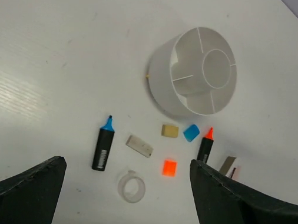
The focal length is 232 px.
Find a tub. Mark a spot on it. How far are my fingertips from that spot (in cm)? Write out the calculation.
Where the fingertips would meet: at (126, 163), depth ≈ 14.9 cm
Tub: at (194, 71), depth ≈ 36.7 cm
Forward = object depth − fingertip depth = 36.7 − 14.9 = 21.8 cm
Right of the fingertips ≈ 10.0 cm
Down from the fingertips ≈ -12.3 cm
Total distance = √(forward² + right² + down²) = √(21.8² + 10.0² + (-12.3)²) = 27.0 cm
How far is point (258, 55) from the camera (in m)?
0.58
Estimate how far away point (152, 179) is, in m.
0.47
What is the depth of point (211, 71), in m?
0.39
